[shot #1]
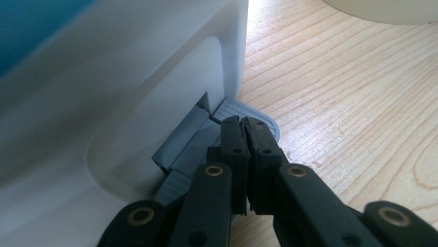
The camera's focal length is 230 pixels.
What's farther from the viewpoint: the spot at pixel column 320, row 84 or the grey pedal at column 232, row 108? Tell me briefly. I think the spot at pixel column 320, row 84.
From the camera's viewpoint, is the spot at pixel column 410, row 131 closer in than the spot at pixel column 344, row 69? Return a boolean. true
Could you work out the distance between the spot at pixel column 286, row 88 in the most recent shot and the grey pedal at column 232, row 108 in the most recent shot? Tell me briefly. About 49 mm.
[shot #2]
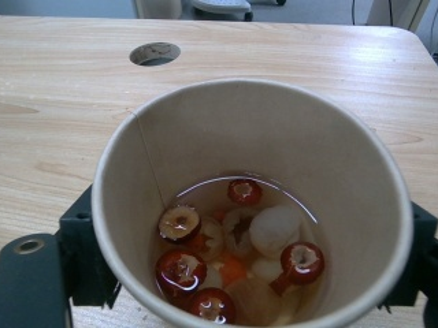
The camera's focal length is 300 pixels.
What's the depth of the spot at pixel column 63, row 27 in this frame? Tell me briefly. Somewhere near 338 mm.
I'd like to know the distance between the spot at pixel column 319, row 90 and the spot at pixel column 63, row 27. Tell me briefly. They're about 298 mm apart.
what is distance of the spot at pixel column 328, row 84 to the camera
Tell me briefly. The depth is 243 mm.
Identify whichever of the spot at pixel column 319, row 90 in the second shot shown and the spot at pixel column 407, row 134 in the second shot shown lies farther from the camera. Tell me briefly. The spot at pixel column 319, row 90 in the second shot shown is deeper.
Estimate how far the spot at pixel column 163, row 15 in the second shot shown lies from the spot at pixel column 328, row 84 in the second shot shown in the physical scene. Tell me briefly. Looks like 1568 mm.
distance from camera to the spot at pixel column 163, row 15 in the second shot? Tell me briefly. That's 1576 mm.
